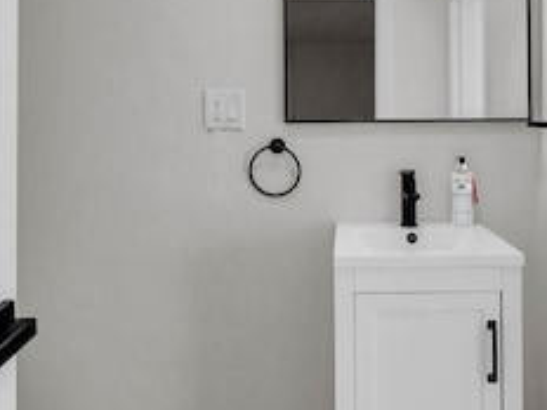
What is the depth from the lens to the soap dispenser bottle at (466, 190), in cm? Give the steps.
Edge pixels: (462, 155), (465, 225)
True size parallel to the image plane ≈ 21.2 cm
Size in pixels = √((465 - 462)² + (225 - 155)²) = 70 px
Focal length ≈ 710 px
Distance = focal length × true size / size in pixels = 710 × 21.2 / 70 = 215.0 cm
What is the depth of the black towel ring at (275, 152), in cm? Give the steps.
Edge pixels: (277, 137), (277, 199)
True size parallel to the image plane ≈ 19.2 cm
Size in pixels = 199 - 137 = 62 px
Distance = focal length × true size / size in pixels = 710 × 19.2 / 62 = 219.9 cm
